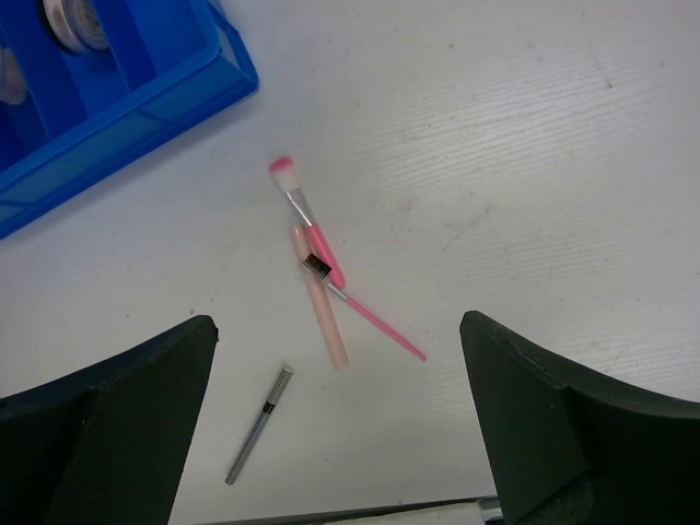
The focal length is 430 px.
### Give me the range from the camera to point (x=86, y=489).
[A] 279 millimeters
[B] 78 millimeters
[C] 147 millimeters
B

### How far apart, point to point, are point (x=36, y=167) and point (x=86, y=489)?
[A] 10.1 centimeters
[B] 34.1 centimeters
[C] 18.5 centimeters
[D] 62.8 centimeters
B

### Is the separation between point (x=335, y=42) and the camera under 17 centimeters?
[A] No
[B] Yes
A

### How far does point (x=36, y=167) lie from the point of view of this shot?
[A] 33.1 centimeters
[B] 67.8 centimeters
A

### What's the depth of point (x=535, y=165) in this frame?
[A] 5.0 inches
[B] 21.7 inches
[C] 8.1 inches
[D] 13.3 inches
D

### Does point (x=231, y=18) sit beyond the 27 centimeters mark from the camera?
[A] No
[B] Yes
B

